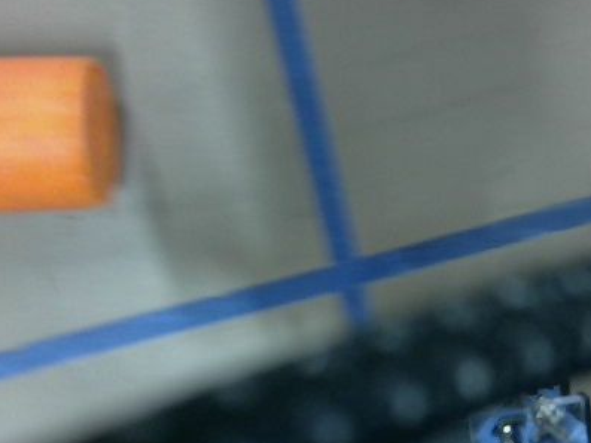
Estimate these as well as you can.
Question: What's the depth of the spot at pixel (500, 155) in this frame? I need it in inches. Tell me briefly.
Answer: The distance from the camera to the spot at pixel (500, 155) is 9.6 in.

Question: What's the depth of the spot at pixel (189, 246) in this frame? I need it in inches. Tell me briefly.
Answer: The distance from the camera to the spot at pixel (189, 246) is 9.6 in.

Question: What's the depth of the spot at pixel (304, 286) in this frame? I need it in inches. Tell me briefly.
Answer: The distance from the camera to the spot at pixel (304, 286) is 9.8 in.

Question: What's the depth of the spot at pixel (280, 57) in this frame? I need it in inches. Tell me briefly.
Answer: The distance from the camera to the spot at pixel (280, 57) is 9.3 in.

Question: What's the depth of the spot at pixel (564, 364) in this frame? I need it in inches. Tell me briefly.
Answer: The distance from the camera to the spot at pixel (564, 364) is 7.5 in.

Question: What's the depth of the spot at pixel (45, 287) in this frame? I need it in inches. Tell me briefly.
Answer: The distance from the camera to the spot at pixel (45, 287) is 9.6 in.

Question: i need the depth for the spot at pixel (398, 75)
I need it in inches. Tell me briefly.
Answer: The spot at pixel (398, 75) appears at a camera distance of 9.4 in.

